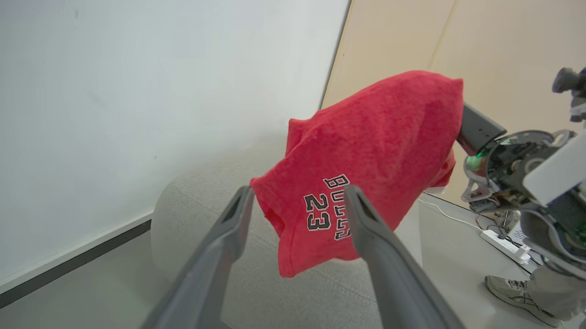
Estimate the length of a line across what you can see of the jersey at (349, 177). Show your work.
Real span ~ 18.1 cm
Endpoints: (264, 214), (458, 130)
Span in the image = sqrt((458 - 264)**2 + (214 - 130)**2) = 211 px
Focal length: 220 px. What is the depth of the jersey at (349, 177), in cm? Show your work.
Depth = focal length * real span / span in the image = 220 * 18.1 / 211 = 18.9 cm
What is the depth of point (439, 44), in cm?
113.3
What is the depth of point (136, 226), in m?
0.69
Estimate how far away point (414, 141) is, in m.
0.18
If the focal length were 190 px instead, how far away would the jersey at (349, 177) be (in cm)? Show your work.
Depth = focal length * real span / span in the image = 190 * 18.1 / 211 = 16.3 cm
